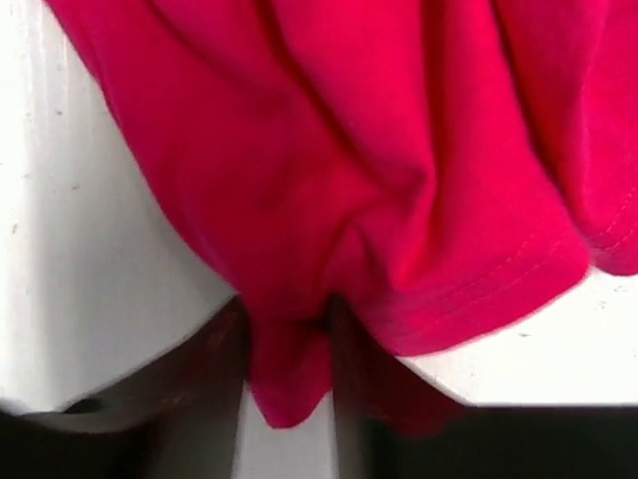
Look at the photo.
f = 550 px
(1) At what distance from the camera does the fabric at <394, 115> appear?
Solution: 115 mm
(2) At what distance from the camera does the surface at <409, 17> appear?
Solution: 117 mm
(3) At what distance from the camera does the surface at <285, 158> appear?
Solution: 129 mm
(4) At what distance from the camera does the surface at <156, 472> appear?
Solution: 59 mm
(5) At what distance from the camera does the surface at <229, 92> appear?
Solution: 128 mm
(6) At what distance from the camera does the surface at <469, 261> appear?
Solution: 118 mm
